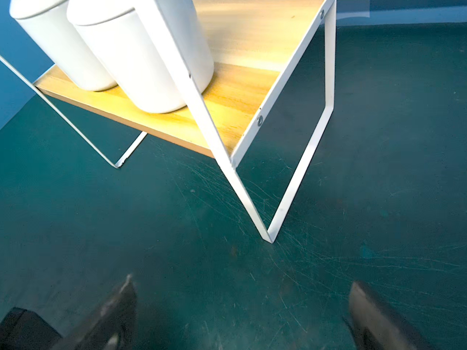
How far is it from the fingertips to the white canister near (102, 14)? 15.8 centimeters
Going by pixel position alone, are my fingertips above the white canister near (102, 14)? no
